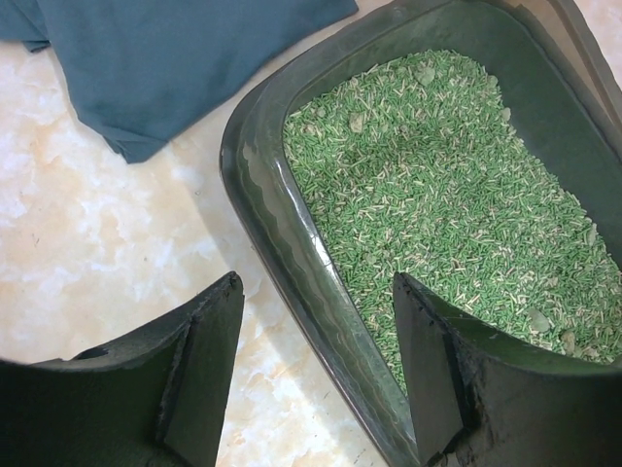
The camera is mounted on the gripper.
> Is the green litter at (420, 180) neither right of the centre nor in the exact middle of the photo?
no
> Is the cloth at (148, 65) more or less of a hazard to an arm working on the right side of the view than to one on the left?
less
